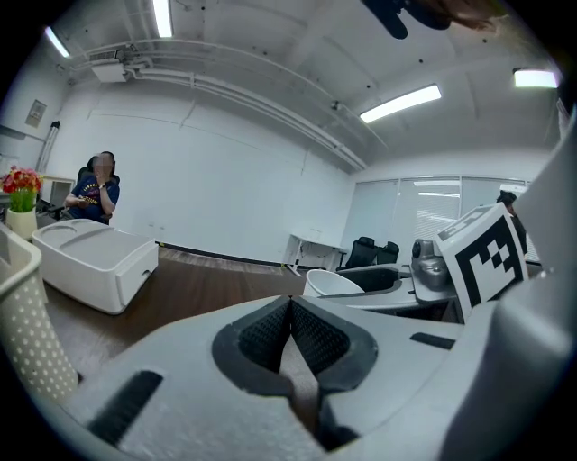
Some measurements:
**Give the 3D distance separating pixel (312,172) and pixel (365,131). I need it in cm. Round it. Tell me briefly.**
161 cm or so.

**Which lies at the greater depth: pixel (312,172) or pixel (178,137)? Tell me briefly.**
Looks like pixel (312,172).

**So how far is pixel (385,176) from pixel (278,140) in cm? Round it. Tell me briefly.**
About 227 cm, straight-line.

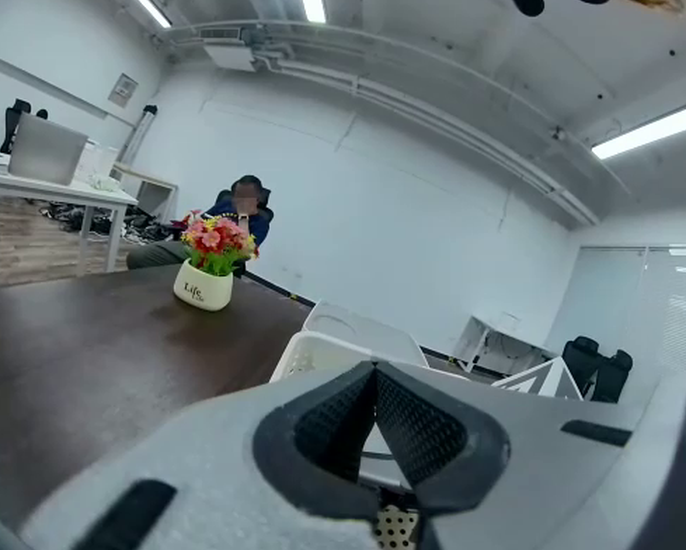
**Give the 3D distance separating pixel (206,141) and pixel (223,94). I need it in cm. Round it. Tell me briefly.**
88 cm or so.

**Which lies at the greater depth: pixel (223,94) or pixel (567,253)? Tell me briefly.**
Looks like pixel (223,94).

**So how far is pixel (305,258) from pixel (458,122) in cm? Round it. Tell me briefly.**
About 245 cm, straight-line.

